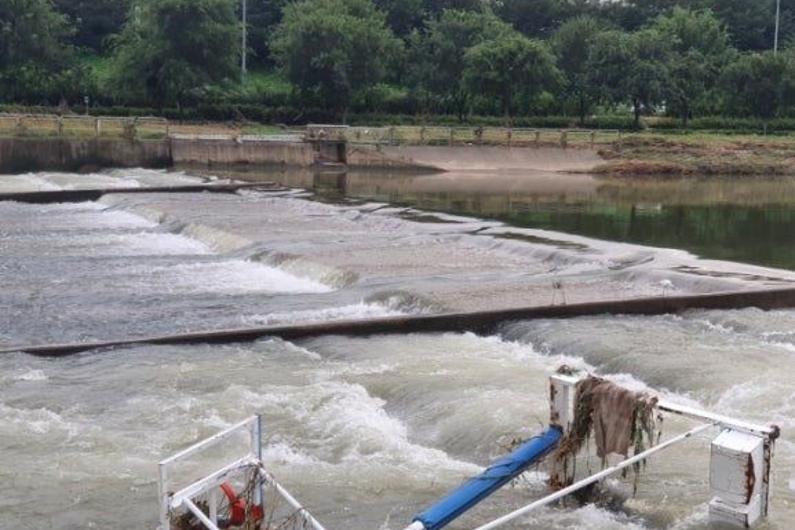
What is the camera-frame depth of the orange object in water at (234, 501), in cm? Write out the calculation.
Edge pixels: (226, 482), (235, 526)
True span across the view ≈ 33.2 cm
Span in the image = √((235 - 226)² + (526 - 482)²) = 45 px
Focal length ≈ 1260 px
Depth = focal length × true span / span in the image = 1260 × 33.2 / 45 = 929.6 cm
